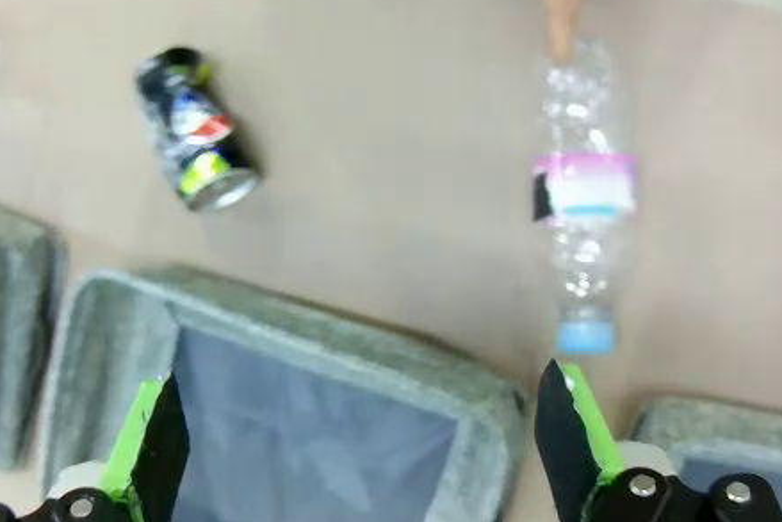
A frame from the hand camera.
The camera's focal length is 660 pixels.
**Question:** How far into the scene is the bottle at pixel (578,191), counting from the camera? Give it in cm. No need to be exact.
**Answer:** 31 centimetres

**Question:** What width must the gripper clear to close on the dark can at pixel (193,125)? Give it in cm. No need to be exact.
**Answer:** 5 centimetres

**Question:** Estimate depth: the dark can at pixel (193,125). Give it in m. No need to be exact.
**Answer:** 0.42 metres

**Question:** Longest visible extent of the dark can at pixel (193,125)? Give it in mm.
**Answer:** 115 millimetres

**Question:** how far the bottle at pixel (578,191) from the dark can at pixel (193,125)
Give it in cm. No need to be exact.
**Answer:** 24 centimetres

